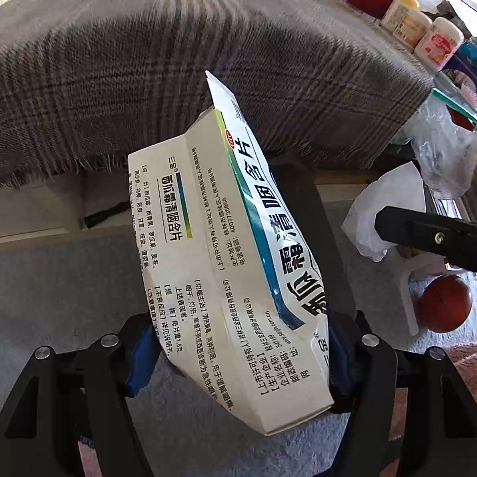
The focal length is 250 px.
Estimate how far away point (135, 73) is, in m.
0.13
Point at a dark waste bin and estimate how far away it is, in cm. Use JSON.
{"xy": [325, 228], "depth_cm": 25.6}
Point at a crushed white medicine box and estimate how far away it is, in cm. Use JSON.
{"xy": [233, 260], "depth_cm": 9.0}
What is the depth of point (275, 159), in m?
0.28
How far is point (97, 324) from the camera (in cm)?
34.9
